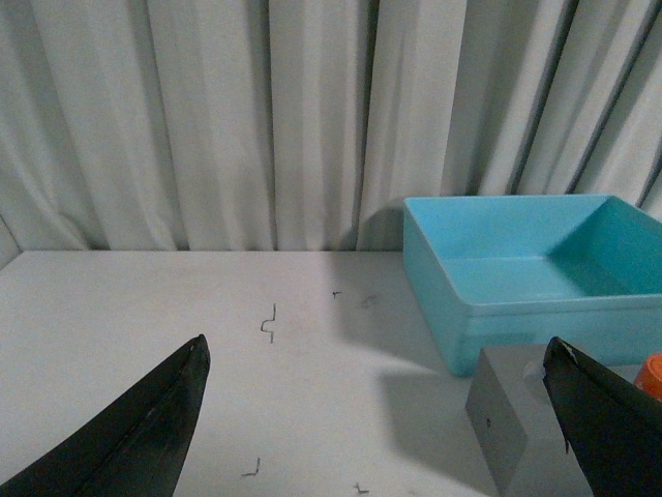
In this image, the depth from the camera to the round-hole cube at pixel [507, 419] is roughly 12.2 inches.
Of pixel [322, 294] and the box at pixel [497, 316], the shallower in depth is the box at pixel [497, 316].
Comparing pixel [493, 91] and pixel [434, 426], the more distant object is pixel [493, 91].
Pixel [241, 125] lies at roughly 20.8 inches from the camera.
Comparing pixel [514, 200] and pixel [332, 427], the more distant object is pixel [514, 200].
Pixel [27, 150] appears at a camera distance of 21.1 inches.
